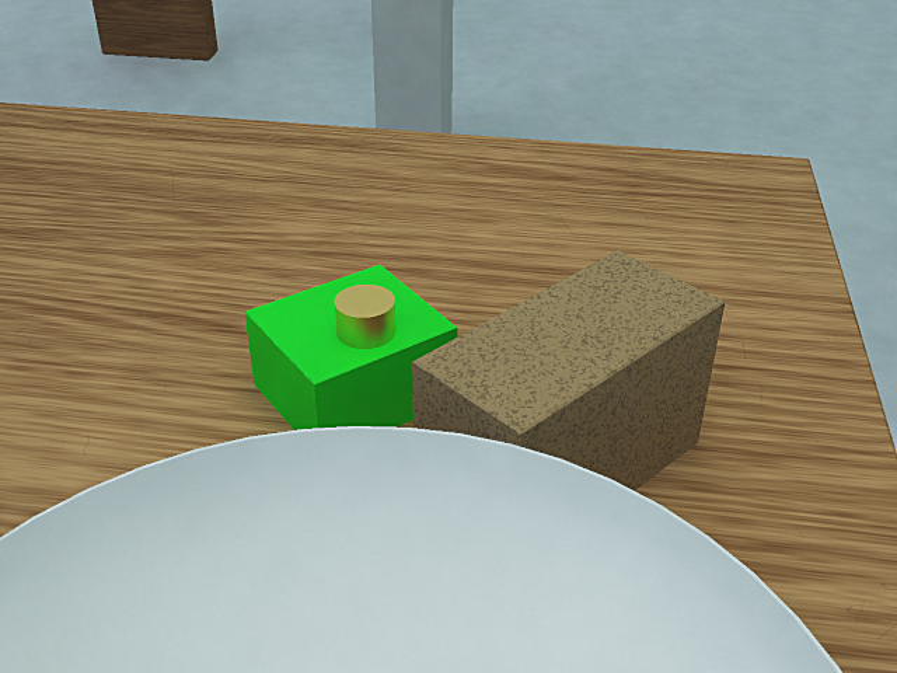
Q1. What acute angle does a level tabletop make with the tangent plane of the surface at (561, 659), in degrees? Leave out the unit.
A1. 41

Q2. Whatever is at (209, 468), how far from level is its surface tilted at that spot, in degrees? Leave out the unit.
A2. 82

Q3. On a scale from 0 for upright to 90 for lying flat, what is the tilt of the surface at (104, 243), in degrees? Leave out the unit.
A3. 90

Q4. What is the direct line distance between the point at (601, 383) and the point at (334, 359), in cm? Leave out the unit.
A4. 11.7

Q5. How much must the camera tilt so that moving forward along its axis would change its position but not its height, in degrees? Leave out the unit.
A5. 36

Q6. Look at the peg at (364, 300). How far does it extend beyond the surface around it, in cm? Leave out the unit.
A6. 1.6

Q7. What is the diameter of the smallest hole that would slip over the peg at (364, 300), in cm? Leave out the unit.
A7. 2.5

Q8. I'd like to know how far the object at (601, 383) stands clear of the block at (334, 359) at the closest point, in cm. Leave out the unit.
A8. 3.7

